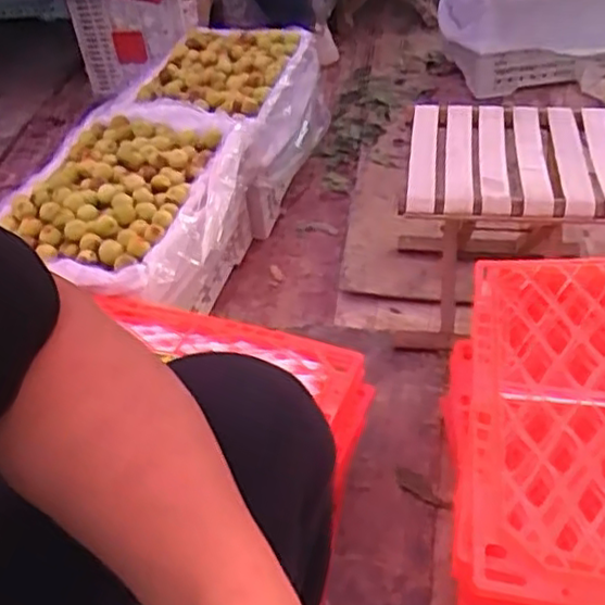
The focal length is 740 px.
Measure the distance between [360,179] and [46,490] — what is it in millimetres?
1329

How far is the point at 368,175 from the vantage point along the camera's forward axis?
160.6 centimetres

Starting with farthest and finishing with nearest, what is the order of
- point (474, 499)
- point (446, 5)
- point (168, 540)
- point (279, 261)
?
point (446, 5)
point (279, 261)
point (474, 499)
point (168, 540)

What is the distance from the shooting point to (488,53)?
1.805 meters

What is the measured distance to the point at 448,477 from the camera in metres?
1.023

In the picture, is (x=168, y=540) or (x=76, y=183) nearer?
(x=168, y=540)

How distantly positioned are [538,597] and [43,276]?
0.440m

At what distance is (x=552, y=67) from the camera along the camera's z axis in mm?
1751

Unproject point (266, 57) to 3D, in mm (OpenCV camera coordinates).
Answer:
(-75, -510, 1540)

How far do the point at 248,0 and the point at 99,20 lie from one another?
1.498ft

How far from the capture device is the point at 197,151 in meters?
1.264

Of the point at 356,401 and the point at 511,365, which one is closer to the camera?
the point at 511,365

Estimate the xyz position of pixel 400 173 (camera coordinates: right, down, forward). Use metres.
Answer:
(0.206, -0.273, 1.575)

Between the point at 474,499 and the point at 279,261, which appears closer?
the point at 474,499

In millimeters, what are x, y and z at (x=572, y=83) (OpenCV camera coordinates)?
(624, -507, 1737)

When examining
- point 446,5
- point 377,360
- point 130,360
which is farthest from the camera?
point 446,5

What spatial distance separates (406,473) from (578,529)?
1.229ft

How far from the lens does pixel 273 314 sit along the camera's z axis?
4.371 ft

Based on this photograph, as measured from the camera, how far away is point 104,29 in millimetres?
1884

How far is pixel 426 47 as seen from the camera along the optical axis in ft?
7.065

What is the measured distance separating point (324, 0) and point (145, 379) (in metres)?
2.080

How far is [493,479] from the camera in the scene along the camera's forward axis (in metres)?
0.661

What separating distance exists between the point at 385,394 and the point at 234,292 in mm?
387
